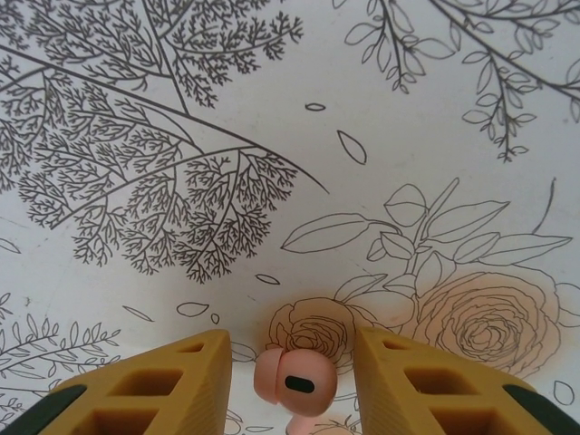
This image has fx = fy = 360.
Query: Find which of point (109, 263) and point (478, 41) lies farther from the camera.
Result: point (109, 263)
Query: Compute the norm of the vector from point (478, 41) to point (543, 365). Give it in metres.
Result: 0.08m
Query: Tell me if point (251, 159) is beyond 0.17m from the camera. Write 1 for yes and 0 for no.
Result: 0
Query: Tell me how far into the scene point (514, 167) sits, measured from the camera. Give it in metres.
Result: 0.07m
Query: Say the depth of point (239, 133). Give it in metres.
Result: 0.07m
